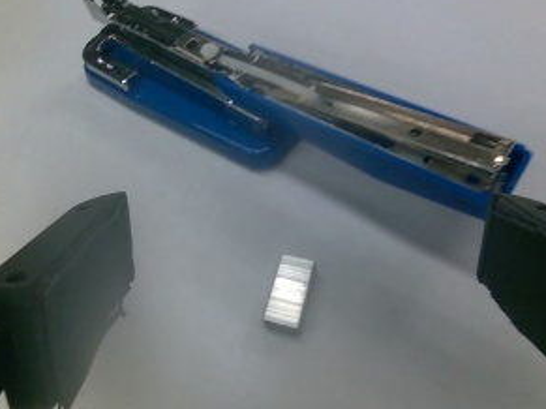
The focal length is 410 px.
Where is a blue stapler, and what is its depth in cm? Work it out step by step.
Pixel: (246, 100)
Edge pixels: (271, 165), (310, 66)
Span in the image = sqrt((310 - 271)**2 + (165 - 66)**2) = 106 px
Actual span ~ 4.3 cm
Depth = focal length * actual span / span in the image = 410 * 4.3 / 106 = 16.6 cm
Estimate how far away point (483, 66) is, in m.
0.19
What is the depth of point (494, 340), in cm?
12.6
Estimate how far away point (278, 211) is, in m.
0.16
